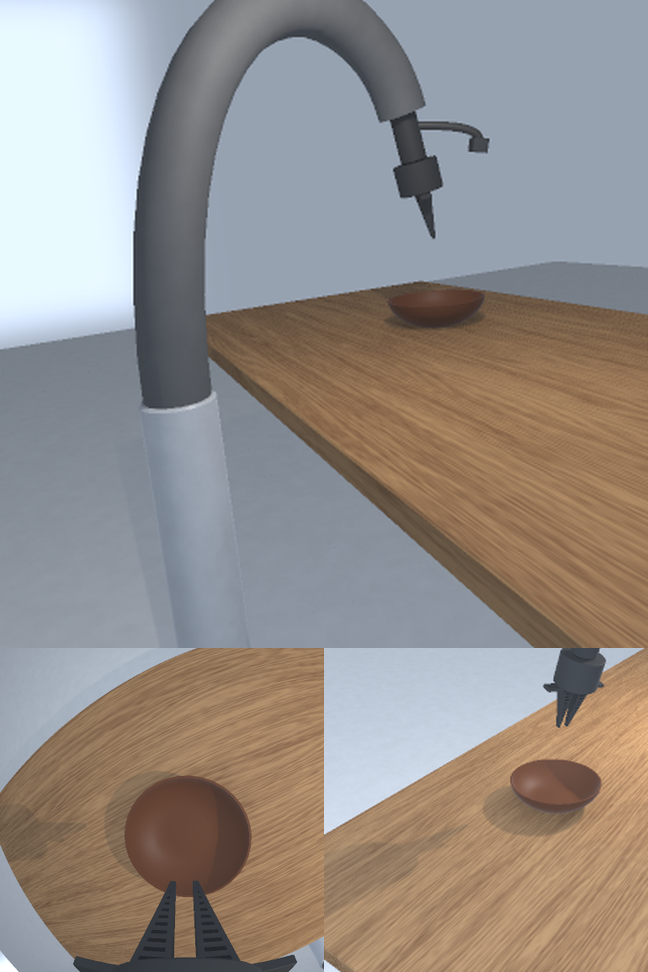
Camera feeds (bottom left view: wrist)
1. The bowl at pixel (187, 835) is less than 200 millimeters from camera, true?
nope
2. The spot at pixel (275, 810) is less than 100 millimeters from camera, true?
nope
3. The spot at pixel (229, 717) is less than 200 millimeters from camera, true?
nope
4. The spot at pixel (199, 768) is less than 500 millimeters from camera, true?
yep
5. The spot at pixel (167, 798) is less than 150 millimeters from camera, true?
nope
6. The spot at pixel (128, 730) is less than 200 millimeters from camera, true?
nope
